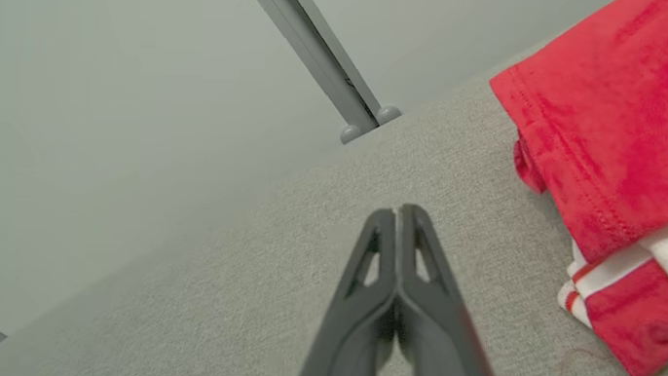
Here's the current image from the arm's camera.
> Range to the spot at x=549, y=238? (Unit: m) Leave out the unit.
0.223
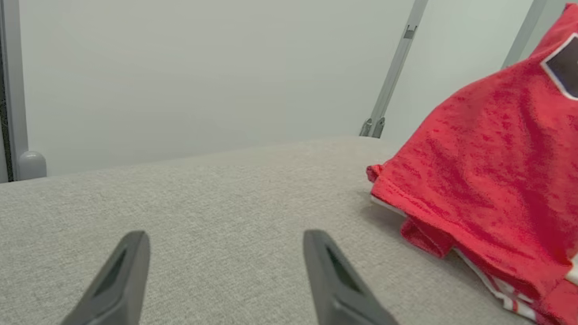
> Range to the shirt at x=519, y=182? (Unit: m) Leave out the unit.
0.290
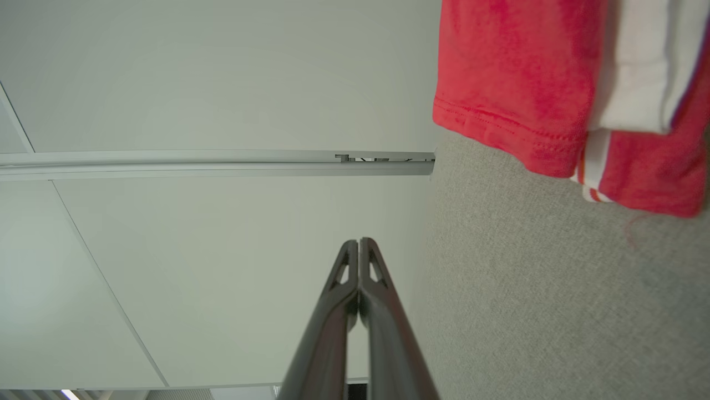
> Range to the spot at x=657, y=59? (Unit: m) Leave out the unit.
0.097
